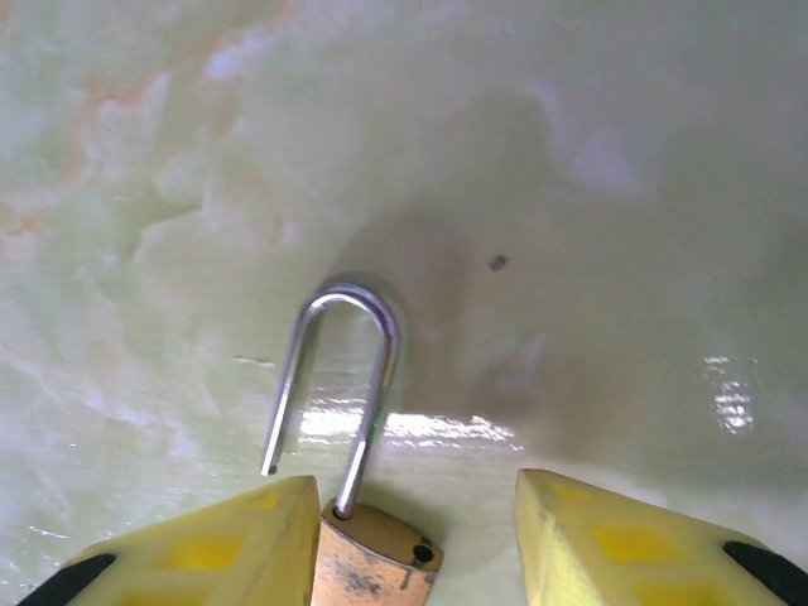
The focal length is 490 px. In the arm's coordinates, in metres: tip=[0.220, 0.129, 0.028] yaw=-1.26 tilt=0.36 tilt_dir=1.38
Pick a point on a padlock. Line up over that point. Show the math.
Padlock: pixel (368, 561)
Where the gripper would land: (441, 445)
Gap right in the picture ≈ -0.013 m
Gap up in the picture ≈ -0.024 m
Picture right, in the arm's axes = (cos(yaw), sin(yaw)) = (cos(-1.26), sin(-1.26)) = (0.306, -0.952)
Picture up, in the arm's axes = (-sin(yaw), cos(yaw)) = (0.952, 0.306)
Move = gap right * picture right + gap up * picture up = -0.013 * (0.306, -0.952) + (-0.024) * (0.952, 0.306) = (-0.027, 0.005) m
Target = tip + move = (0.220, 0.129) + (-0.027, 0.005) = (0.193, 0.134) m
Length of the move = sqrt((-0.027)^2 + 0.005^2) = 0.027 m
Lined up before moving (within 0.02 m)? 0.027 >= 0.02, so no
